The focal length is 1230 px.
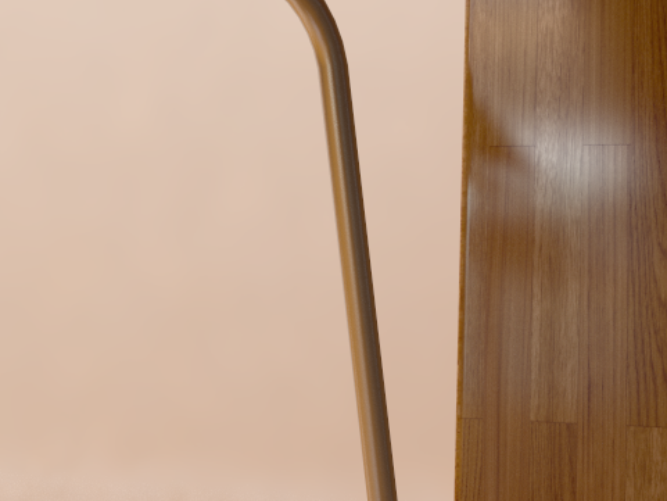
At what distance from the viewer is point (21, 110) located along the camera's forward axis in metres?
1.38

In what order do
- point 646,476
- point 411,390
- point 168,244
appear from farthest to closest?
point 168,244, point 411,390, point 646,476

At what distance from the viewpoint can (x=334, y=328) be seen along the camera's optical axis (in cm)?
127

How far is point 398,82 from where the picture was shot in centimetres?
127

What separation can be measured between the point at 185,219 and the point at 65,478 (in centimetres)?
31

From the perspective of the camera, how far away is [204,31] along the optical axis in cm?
133

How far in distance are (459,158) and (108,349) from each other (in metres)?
0.43

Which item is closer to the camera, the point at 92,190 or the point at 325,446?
the point at 325,446

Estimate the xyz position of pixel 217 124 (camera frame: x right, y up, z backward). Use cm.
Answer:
(-12, 13, -132)

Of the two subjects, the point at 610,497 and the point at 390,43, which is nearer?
the point at 610,497

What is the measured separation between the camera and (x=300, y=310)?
1277mm

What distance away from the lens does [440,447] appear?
1228mm

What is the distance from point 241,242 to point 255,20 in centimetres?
24

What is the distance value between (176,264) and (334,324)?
187 mm

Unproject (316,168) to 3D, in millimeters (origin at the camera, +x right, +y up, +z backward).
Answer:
(-17, 85, -1283)

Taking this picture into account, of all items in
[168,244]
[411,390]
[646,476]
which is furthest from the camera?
[168,244]

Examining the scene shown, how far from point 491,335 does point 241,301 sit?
679 millimetres

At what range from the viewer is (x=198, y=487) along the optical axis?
1294 millimetres

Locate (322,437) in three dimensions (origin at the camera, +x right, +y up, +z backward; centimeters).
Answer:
(-1, -19, -126)

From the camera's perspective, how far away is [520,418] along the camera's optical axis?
2.08ft

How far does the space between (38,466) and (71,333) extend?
15 centimetres

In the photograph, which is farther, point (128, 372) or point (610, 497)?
point (128, 372)

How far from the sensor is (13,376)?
1.36 m
